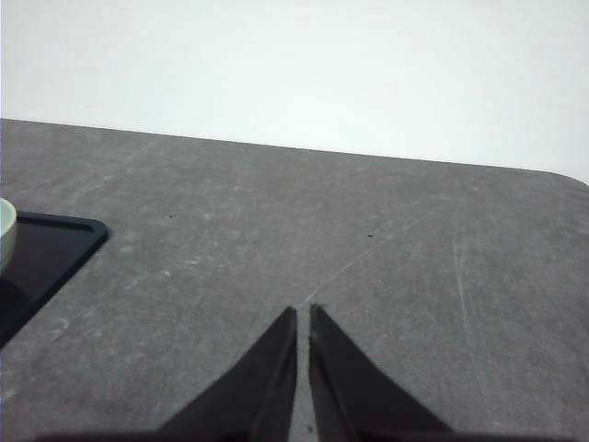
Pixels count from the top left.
Which is the more faraway one, the tray at (45, 253) or the surface at (282, 47)?
Checking the tray at (45, 253) against the surface at (282, 47), the farther from the camera turns out to be the surface at (282, 47).
what's the gap in depth from the surface at (225, 283) to the surface at (450, 126)
In mm, please.
Along the optical axis, the surface at (450, 126) is offset behind the surface at (225, 283) by 325 millimetres.
Need depth of the surface at (477, 382) from the camera. In mm, please.
The z-distance from the camera to the surface at (477, 382) is 295 millimetres.
The surface at (313, 234) vs the surface at (307, 106), which is nearer the lens?
Of the surface at (313, 234) and the surface at (307, 106), the one in front from the camera's view is the surface at (313, 234).
Work out how far the surface at (350, 240) is from the camera's viewpoint. In mm, please.
The estimated depth of the surface at (350, 240) from the camera is 456 millimetres.
distance the tray at (45, 253) and the surface at (313, 234)
In mm, please.
distance from the tray at (45, 253) to the surface at (313, 234) is roughly 259 millimetres
How far are the surface at (282, 47) and the surface at (477, 382) from each other (mm)?
Measured in 3D, the distance from the surface at (282, 47) to the surface at (477, 382) is 549 millimetres.
